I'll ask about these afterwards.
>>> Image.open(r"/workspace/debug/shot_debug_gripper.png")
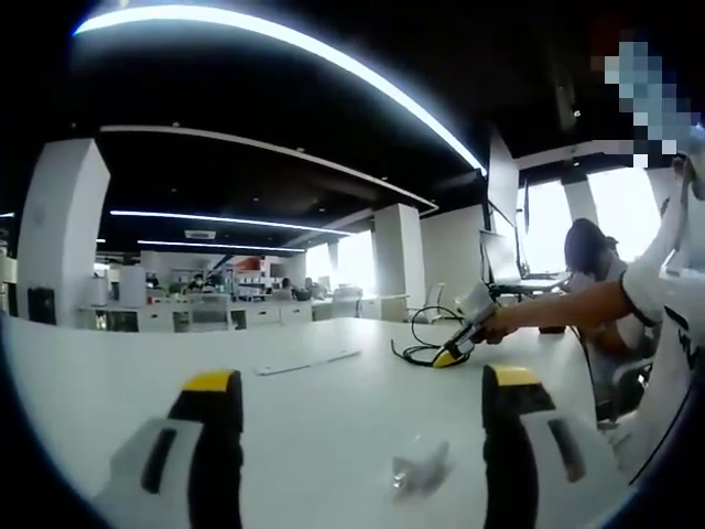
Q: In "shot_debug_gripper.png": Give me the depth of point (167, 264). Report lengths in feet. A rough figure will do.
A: 17
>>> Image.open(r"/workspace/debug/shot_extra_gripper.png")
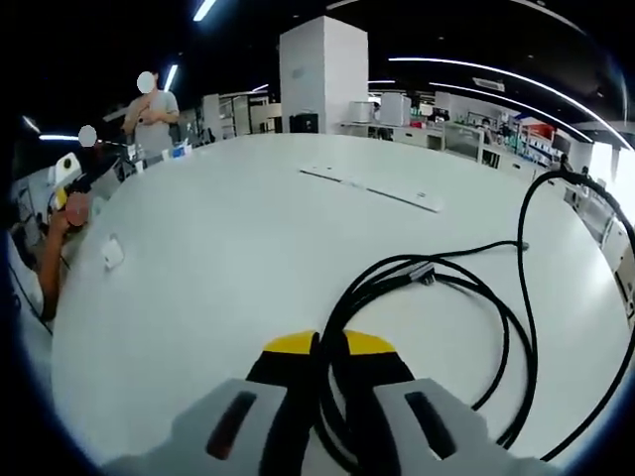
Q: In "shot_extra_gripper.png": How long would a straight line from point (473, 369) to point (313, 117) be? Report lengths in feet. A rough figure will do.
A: 10
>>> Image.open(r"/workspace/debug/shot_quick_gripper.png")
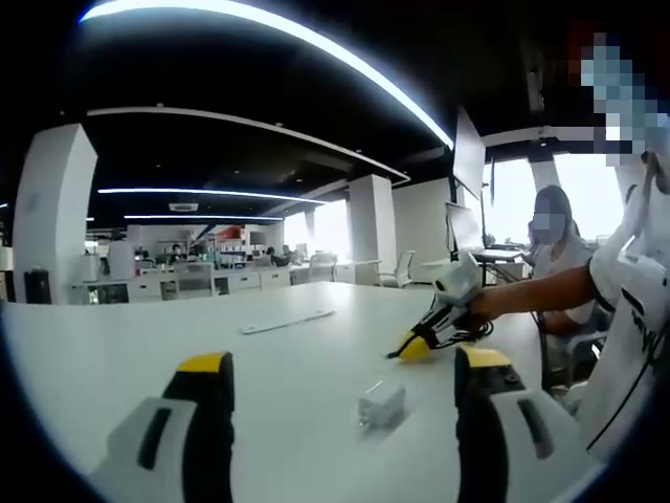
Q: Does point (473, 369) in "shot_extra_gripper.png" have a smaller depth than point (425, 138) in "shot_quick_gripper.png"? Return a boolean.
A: True
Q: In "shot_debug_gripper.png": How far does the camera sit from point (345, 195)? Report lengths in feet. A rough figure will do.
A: 15
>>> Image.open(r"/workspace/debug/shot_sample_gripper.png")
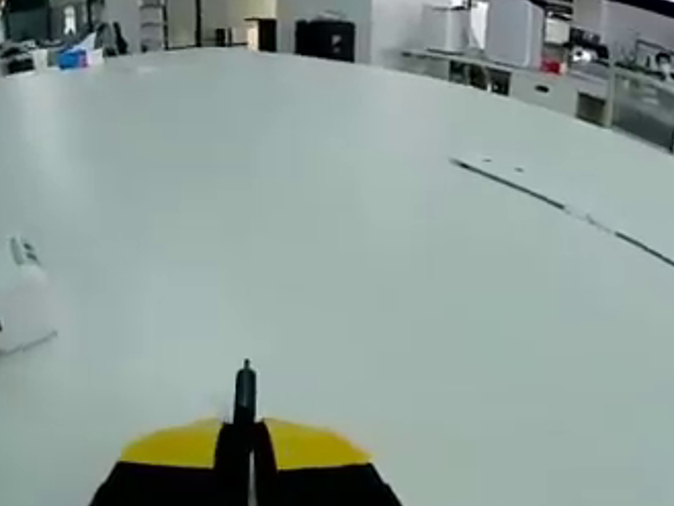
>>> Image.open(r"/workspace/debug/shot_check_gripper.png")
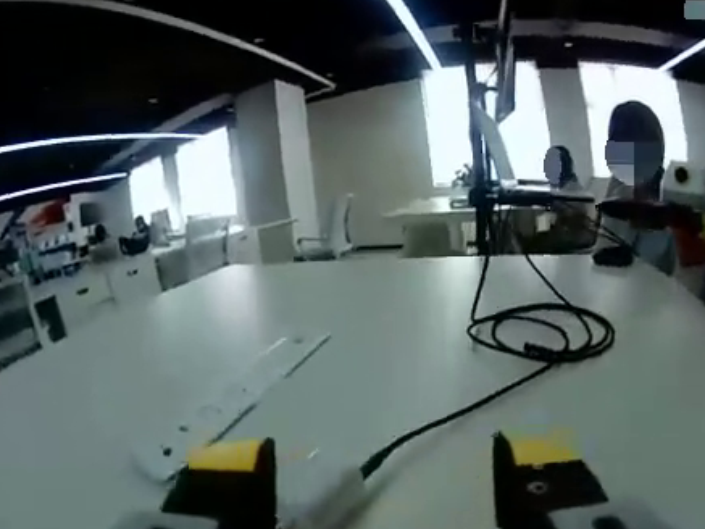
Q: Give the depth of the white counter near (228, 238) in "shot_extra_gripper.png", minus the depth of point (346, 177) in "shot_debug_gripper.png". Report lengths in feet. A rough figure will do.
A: -12
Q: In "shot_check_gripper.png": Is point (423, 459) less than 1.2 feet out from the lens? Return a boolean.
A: True
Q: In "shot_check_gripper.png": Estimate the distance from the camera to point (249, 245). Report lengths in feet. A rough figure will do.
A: 10
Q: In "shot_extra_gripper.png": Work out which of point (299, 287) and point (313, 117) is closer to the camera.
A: point (299, 287)
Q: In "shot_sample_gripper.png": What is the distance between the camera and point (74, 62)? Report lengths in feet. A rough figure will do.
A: 4
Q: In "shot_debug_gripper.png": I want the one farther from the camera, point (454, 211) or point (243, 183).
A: point (454, 211)
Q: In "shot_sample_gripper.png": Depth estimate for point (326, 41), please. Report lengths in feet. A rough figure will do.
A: 9
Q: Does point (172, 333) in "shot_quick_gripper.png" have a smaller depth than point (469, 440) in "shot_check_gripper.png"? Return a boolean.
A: False
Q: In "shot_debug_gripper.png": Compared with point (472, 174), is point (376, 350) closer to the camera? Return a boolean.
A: True
